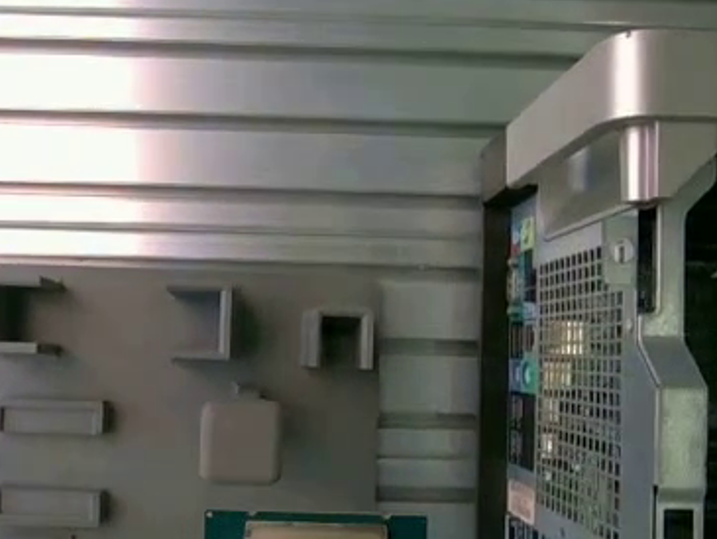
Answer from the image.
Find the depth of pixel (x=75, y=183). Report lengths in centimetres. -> 41.4 cm
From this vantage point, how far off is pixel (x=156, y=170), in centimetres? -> 41.9 cm
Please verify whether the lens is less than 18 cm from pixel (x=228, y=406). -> no
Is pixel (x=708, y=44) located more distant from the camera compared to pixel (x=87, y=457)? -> no
